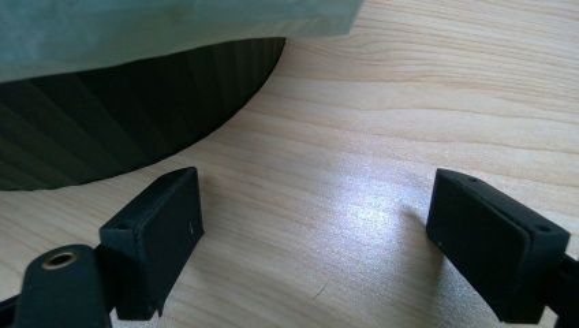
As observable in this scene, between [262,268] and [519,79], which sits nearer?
[262,268]

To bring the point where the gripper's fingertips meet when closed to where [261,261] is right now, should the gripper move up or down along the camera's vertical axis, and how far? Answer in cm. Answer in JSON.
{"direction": "down", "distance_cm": 2.3}

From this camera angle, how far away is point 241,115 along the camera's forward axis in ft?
0.401

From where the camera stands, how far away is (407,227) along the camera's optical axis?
3.95 inches

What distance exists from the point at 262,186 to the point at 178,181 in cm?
3.6

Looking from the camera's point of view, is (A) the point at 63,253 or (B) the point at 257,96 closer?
(A) the point at 63,253

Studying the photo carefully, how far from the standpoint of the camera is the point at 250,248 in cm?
9.6

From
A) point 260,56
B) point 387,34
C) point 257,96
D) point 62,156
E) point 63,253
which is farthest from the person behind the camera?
point 387,34

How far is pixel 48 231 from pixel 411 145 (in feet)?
0.439

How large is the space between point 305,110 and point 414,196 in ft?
0.178

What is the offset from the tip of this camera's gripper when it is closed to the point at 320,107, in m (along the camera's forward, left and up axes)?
(0.013, -0.004, 0.033)

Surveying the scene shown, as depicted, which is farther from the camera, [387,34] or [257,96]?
[387,34]

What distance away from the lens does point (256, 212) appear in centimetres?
10.2

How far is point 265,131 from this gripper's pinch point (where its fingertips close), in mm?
29

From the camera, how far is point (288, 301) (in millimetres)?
89

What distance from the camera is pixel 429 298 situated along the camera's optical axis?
0.090 meters

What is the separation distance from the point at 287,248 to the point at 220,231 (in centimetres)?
2.3

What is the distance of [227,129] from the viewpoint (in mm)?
119

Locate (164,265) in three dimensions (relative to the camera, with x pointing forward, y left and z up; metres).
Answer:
(0.067, 0.028, -0.023)

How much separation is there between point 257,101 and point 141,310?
0.088 meters

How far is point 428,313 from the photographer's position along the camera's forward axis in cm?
8.8

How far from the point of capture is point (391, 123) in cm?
12.1

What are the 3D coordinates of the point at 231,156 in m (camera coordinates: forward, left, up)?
(0.113, 0.022, 0.003)

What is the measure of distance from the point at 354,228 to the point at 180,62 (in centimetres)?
7.4

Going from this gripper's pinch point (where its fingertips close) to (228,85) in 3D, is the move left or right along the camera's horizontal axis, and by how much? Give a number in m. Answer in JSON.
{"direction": "left", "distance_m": 0.030}

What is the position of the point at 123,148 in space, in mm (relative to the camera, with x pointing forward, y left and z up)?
(97, 54, 5)

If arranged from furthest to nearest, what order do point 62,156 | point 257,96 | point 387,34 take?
point 387,34 > point 257,96 > point 62,156
